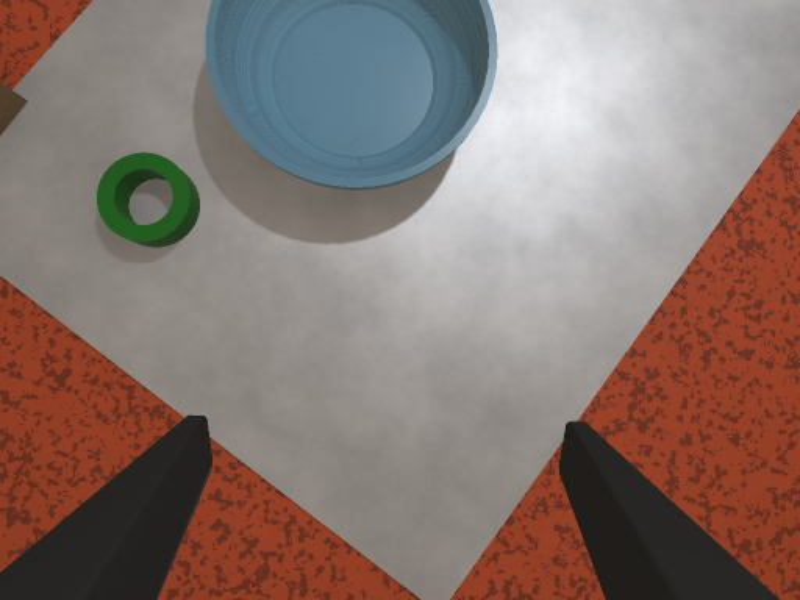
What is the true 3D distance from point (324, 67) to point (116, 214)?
149 mm
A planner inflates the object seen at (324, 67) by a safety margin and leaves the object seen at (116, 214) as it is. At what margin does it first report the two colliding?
42 mm
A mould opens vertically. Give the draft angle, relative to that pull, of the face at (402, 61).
90°
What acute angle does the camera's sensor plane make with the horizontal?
6°
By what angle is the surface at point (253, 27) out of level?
48°
